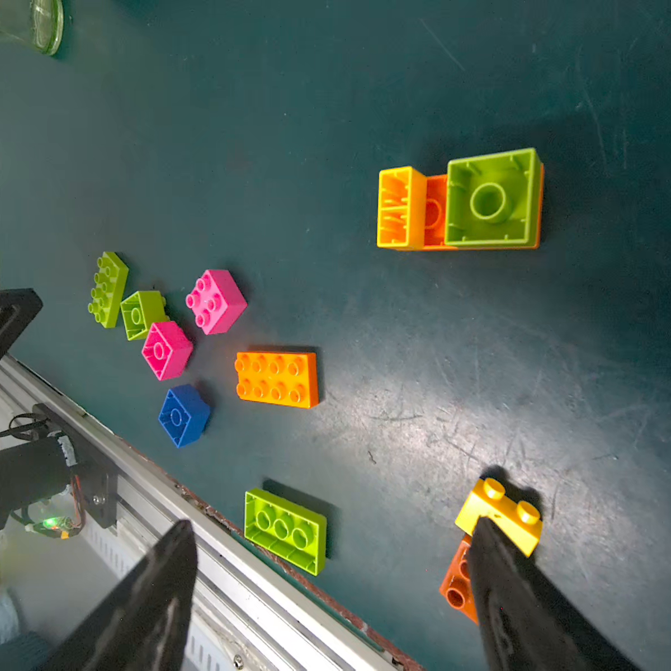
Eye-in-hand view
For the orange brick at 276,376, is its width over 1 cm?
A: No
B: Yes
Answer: B
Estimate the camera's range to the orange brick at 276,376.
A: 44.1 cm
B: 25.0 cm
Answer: B
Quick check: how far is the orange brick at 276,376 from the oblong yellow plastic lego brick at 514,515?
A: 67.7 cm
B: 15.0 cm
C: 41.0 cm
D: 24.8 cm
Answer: B
